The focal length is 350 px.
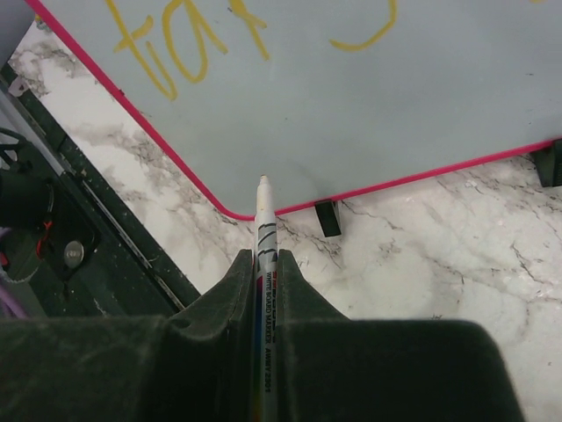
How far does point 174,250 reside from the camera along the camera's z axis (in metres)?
0.334

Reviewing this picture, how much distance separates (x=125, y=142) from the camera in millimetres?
379

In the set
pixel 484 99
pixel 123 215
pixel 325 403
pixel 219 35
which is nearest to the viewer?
pixel 325 403

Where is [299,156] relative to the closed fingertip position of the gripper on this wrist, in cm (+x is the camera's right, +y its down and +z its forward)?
(1.7, -5.8, 8.2)

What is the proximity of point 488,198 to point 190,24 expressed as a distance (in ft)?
0.720

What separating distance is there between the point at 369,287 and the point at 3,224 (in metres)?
0.381

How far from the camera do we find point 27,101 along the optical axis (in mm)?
475

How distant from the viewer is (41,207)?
0.388 metres

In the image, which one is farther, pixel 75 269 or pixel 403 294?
pixel 75 269

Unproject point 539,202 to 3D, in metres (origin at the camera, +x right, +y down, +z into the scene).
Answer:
(0.172, -0.007, 0.229)

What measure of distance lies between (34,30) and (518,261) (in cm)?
63.1

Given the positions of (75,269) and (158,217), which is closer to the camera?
(158,217)

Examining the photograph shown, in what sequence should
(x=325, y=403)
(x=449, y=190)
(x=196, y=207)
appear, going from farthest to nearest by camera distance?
(x=196, y=207) > (x=449, y=190) > (x=325, y=403)

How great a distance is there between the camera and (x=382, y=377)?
0.032 metres

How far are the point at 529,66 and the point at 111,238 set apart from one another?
0.381m

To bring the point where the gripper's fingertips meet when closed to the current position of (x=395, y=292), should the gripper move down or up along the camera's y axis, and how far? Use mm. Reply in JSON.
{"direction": "down", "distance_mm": 39}

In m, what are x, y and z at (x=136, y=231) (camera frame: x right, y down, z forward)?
(-0.154, 0.020, 0.359)

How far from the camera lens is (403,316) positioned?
25.1 cm

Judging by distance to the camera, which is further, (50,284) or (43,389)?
(50,284)

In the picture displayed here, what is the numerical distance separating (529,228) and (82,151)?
45.0 centimetres

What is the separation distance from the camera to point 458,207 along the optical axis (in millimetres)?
247

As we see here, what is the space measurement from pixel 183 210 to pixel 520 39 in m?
0.286

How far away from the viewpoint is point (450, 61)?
176 millimetres

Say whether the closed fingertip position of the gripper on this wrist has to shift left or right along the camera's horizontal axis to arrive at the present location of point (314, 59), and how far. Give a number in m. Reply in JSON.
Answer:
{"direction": "right", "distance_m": 0.022}

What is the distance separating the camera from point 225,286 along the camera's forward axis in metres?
0.101

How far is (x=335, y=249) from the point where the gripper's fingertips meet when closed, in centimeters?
13.6

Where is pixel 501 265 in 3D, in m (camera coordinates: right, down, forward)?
(0.148, 0.036, 0.232)
